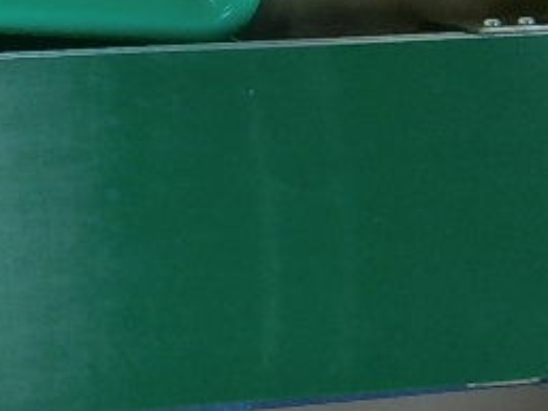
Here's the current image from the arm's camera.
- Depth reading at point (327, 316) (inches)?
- 16.6 inches.
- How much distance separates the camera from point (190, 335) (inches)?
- 16.4 inches.
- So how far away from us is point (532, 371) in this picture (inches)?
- 17.3 inches.
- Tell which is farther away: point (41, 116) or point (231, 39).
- Point (231, 39).
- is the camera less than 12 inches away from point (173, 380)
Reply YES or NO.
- NO.
